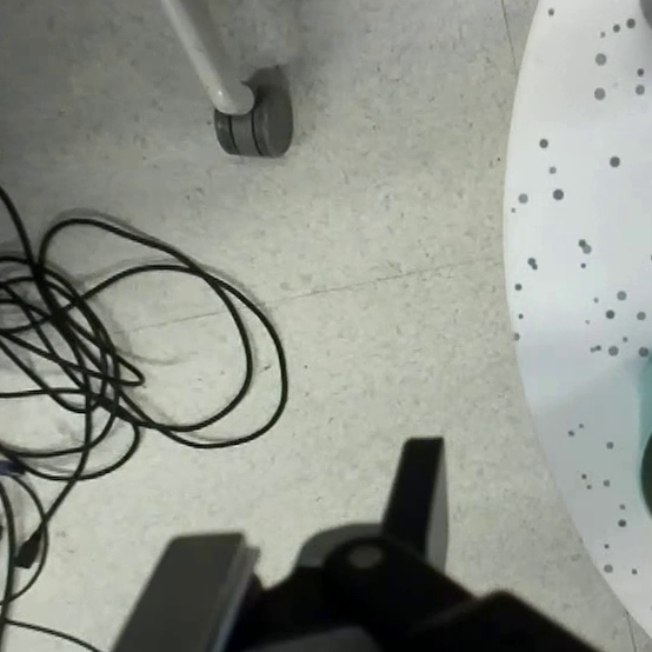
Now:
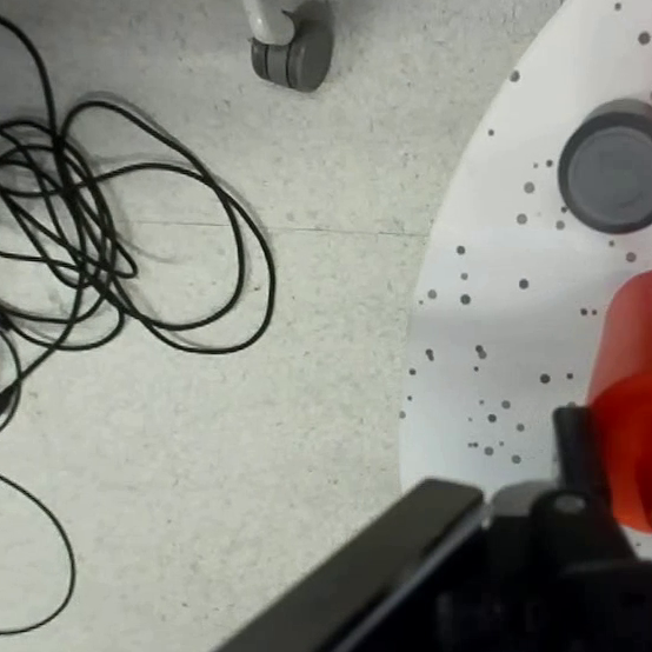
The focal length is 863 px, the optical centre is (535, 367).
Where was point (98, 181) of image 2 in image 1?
[86, 299]
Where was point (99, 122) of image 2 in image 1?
[75, 240]
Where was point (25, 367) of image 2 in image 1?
[47, 508]
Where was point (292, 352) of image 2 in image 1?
[316, 422]
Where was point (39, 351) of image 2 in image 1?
[59, 487]
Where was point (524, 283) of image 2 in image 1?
[615, 160]
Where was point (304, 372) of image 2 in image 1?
[331, 440]
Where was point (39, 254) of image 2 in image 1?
[40, 387]
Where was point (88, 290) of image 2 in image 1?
[97, 411]
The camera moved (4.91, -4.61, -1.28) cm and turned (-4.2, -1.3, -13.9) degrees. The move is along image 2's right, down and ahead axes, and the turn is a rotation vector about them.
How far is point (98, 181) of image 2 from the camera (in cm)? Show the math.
Match in image 1: (86, 299)
Lens distortion: small
With the camera's turn undone = (86, 299) rotated by (4.2, 1.3, 13.9) degrees = (142, 132)
Disparity in y = 132 − 181 = -49 px
Pixels from centre = 132 − 367 = -235 px
Depth = (focal length × move down − pixels from centre × move ahead) / disparity = (863 × (-4.61) − (-235) × (-1.28)) / (-49) = (-3978.43 − 300.8) / (-49) = -4279.23 / (-49) = 87.3 cm
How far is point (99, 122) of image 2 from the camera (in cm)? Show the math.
Match in image 1: (75, 240)
Lens distortion: small
With the camera's turn undone = (75, 240) rotated by (4.2, 1.3, 13.9) degrees = (143, 71)
Disparity in y = 71 − 122 = -51 px
Pixels from centre = 71 − 367 = -296 px
Depth = (focal length × move down − pixels from centre × move ahead) / disparity = (863 × (-4.61) − (-296) × (-1.28)) / (-51) = (-3978.43 − 378.88) / (-51) = -4357.31 / (-51) = 85.4 cm
